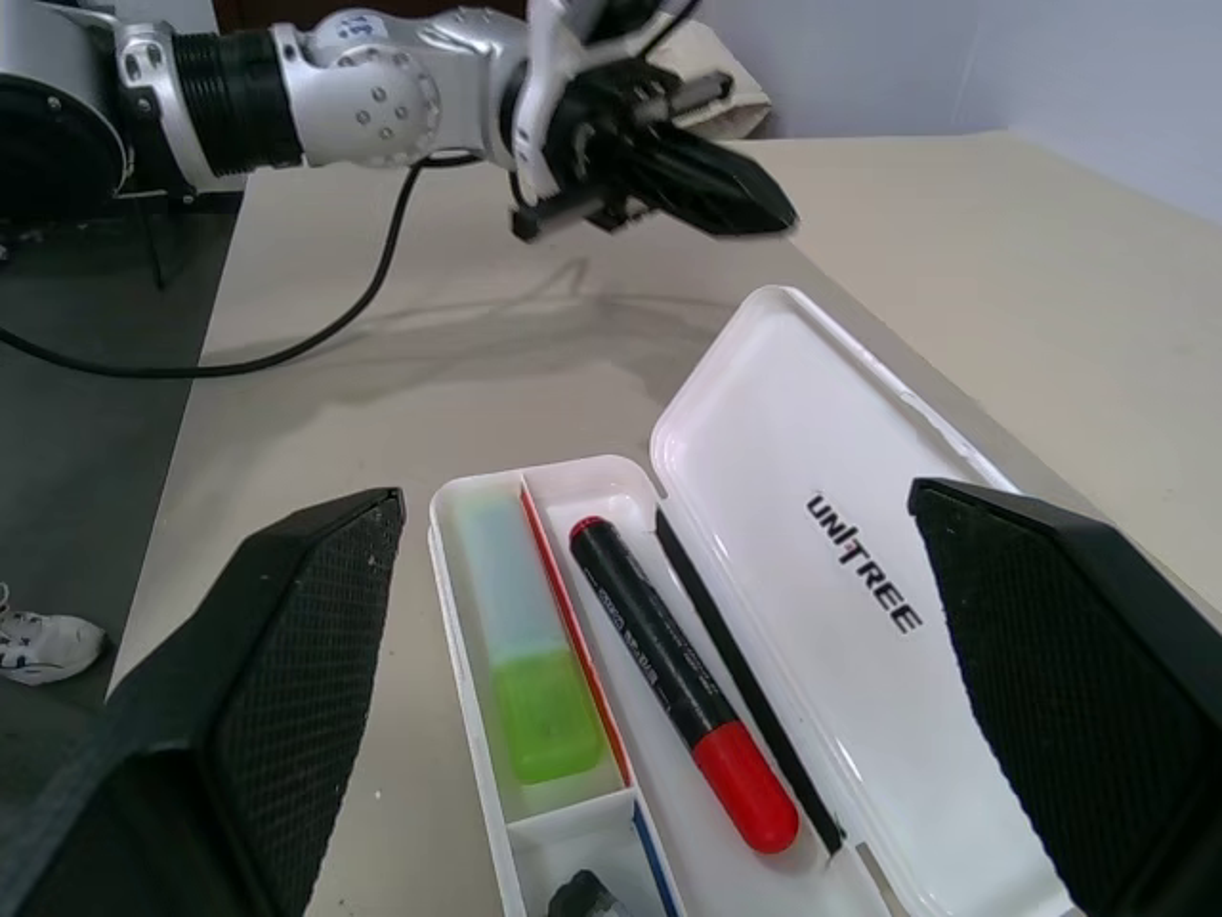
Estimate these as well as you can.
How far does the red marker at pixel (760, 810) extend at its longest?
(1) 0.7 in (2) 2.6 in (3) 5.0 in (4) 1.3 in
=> 3
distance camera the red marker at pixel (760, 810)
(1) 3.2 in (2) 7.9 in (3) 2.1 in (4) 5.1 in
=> 2
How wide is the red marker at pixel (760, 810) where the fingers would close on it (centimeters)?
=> 1.7 cm.
